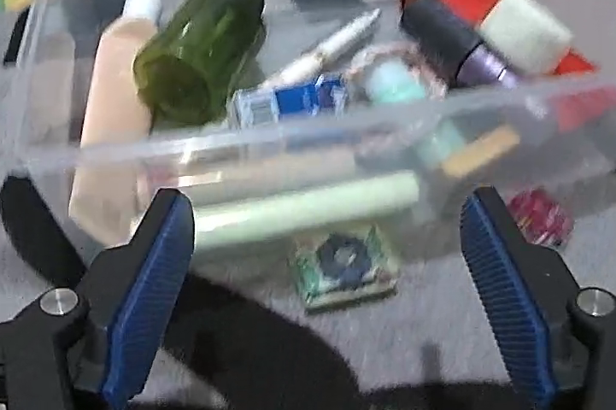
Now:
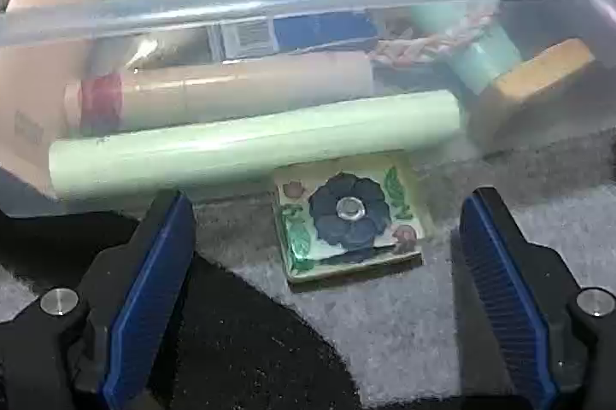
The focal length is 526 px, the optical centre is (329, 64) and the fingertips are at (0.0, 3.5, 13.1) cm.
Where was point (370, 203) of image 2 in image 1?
[357, 252]
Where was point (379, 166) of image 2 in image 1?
[363, 227]
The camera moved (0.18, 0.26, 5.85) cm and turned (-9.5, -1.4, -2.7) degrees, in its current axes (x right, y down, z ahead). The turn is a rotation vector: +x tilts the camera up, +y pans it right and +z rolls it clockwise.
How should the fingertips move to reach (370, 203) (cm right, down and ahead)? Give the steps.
Same point in image 1: (357, 252)
Lens distortion: too large to triangulate
Depth by eye ~ 12.1 cm
Right of the camera = (x - centre x) * depth / focal length = (370 - 329) * 12.1 / 526 = 0.9 cm
Down from the camera = (y - centre y) * depth / focal length = (203 - 64) * 12.1 / 526 = 3.2 cm
Offset = (right, down, depth) - fingertips = (0.9, 3.2, 12.1) - (0.0, 3.5, 13.1) = (0.9, -0.3, -1.0) cm
Is that point where the fingertips would close? yes
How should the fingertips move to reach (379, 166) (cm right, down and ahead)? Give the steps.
Same point in image 1: (363, 227)
Lens distortion: too large to triangulate
Depth by eye ~ 12.7 cm
Right of the camera = (x - centre x) * depth / focal length = (379 - 329) * 12.7 / 526 = 1.2 cm
Down from the camera = (y - centre y) * depth / focal length = (166 - 64) * 12.7 / 526 = 2.5 cm
Offset = (right, down, depth) - fingertips = (1.2, 2.5, 12.7) - (0.0, 3.5, 13.1) = (1.2, -1.0, -0.4) cm
Is that point where the fingertips would close? maybe
